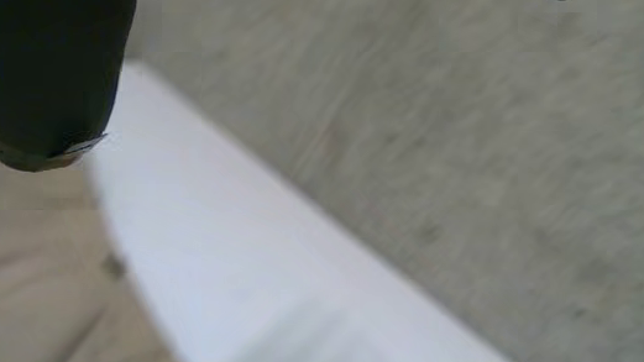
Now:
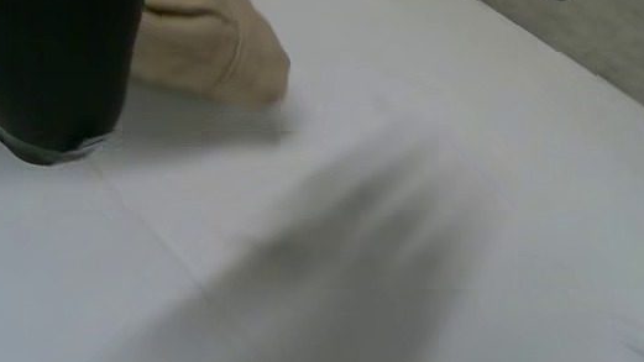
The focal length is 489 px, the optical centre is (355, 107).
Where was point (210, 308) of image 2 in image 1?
out of view
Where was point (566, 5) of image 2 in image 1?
[435, 245]
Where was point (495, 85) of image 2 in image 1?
[369, 348]
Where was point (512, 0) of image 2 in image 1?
[387, 234]
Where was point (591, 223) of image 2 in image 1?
out of view
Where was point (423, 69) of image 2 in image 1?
[300, 338]
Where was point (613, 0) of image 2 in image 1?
[474, 246]
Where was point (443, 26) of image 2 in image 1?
[322, 272]
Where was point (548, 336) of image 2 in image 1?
out of view
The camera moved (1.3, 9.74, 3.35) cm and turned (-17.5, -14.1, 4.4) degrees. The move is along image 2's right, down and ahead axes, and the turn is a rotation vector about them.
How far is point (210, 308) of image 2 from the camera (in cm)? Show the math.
In image 1: out of view, so can't triangulate
Depth ≈ 20.0 cm
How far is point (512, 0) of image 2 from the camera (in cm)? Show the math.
In image 1: (387, 234)
Lens distortion: small
Without the rotation = (387, 234) rotated by (17.5, 14.1, -4.4) degrees = (514, 76)
Disparity in y = 76 − 0 = 76 px
Pixels from centre = 76 − 107 = -31 px
Depth = (focal length × move down − pixels from centre × move ahead) / disparity = (489 × 9.74 − (-31) × 3.35) / 76 = (4762.86 − (-103.85)) / 76 = 4866.71 / 76 = 64.0 cm
